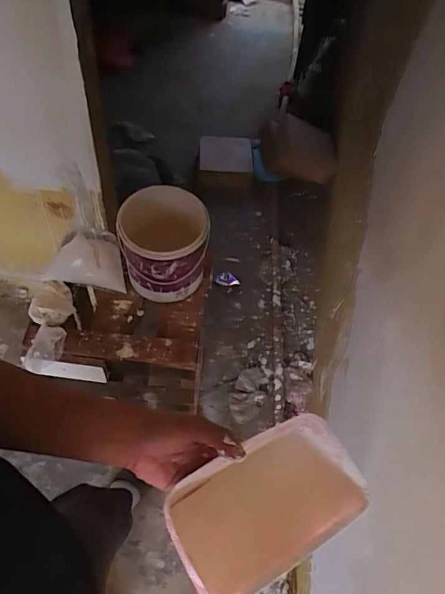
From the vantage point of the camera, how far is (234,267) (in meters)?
1.797

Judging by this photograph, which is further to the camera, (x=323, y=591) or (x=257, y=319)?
(x=257, y=319)

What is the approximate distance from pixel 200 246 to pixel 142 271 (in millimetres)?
132

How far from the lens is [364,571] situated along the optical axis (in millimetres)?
733

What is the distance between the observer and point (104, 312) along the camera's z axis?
3.316 ft

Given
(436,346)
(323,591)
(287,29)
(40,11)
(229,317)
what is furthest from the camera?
(287,29)

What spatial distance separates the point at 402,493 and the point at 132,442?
1.439 ft

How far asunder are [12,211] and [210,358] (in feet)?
2.586

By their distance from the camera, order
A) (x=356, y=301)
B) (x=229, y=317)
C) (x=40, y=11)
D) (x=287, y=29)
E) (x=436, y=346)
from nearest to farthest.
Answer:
(x=436, y=346) < (x=40, y=11) < (x=356, y=301) < (x=229, y=317) < (x=287, y=29)

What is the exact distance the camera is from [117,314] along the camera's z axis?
1004 mm

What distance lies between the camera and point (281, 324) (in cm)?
169.2

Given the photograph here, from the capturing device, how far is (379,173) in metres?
1.402

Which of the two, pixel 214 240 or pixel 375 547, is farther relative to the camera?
pixel 214 240

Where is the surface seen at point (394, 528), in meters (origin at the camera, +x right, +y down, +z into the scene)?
(0.254, 0.342, 0.673)

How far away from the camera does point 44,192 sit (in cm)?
128.4

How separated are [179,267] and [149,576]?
85.2cm

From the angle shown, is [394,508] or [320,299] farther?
[320,299]

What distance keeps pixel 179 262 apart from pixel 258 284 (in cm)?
87.7

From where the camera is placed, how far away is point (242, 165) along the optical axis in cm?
198.3

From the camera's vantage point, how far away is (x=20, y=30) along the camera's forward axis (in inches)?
32.33

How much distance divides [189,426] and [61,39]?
809 mm

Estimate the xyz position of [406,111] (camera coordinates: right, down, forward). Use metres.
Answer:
(0.487, -0.492, 1.206)

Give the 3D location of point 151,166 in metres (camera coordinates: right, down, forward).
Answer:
(-0.273, -0.504, 1.756)
